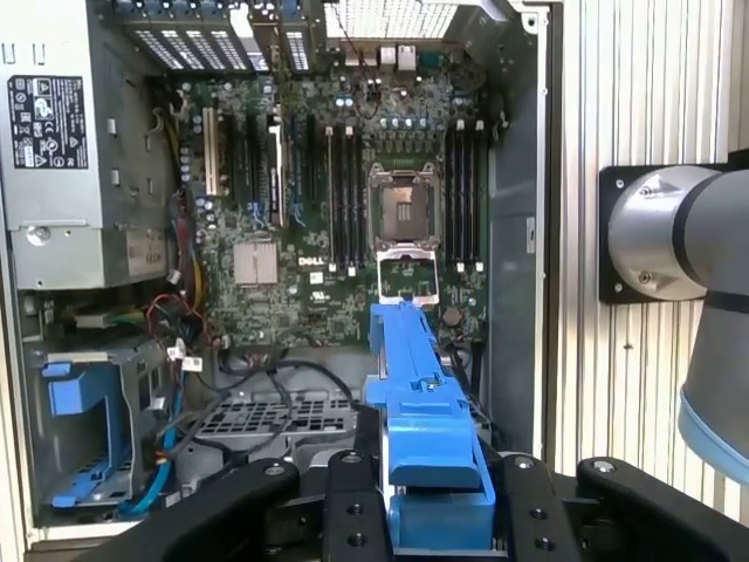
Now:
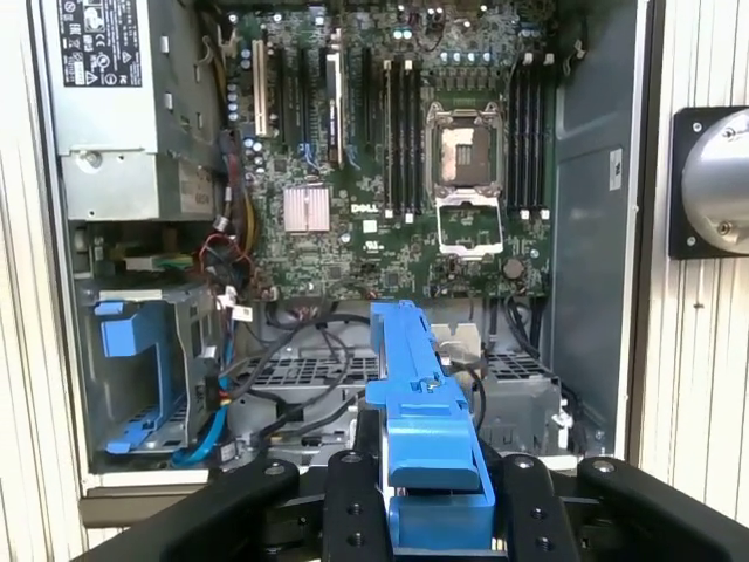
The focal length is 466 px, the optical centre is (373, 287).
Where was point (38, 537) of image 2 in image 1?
out of view
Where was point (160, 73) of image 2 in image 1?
[107, 153]
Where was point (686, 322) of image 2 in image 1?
[617, 362]
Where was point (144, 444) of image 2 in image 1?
[91, 496]
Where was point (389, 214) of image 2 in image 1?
[332, 268]
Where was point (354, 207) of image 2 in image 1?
[301, 260]
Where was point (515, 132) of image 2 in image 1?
[451, 191]
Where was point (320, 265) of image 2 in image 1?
[269, 314]
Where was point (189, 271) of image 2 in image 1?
[140, 324]
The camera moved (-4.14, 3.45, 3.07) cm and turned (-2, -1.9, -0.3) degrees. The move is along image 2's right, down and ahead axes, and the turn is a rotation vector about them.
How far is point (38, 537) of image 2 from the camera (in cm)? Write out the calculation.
In image 1: out of view, so can't triangulate
Depth by eye: about 52.7 cm
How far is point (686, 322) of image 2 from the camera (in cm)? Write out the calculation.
In image 1: (617, 362)
Lens distortion: small
With the camera's turn undone = (617, 362) rotated by (2, 1.9, 0.3) degrees = (635, 348)
Shift in x = 635 - 686 = -51 px
Pixels from centre = 635 - 373 = 262 px
Depth = (focal length * move right - pixels from centre * move ahead) / shift = (466 * (-4.14) - 262 * 3.07) / (-51) = (-1929.24 - 804.34) / (-51) = -2733.58 / (-51) = 53.6 cm
